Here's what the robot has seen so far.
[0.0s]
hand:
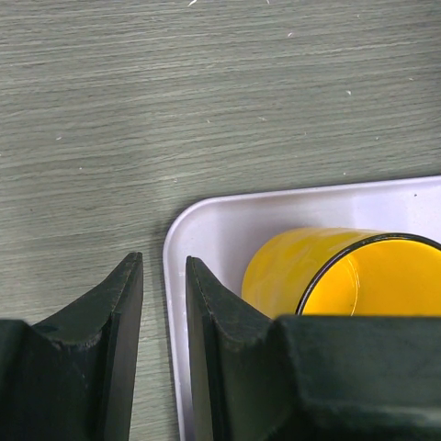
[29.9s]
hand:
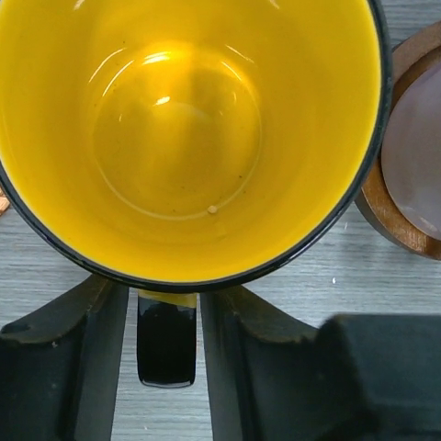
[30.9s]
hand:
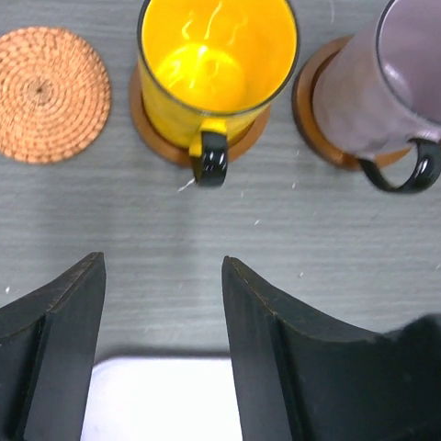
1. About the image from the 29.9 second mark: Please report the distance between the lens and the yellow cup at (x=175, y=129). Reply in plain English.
Roughly 147 millimeters from the viewpoint.
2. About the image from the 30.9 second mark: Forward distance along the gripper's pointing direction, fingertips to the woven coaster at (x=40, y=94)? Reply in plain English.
That'd be 164 millimeters.
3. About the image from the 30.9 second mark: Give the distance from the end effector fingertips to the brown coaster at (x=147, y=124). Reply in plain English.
About 150 millimeters.
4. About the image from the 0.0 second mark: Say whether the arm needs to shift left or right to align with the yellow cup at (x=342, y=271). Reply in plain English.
right
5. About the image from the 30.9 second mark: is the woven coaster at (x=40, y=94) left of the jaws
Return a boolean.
true
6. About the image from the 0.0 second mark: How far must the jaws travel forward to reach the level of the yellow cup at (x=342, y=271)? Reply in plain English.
It's 37 millimeters.
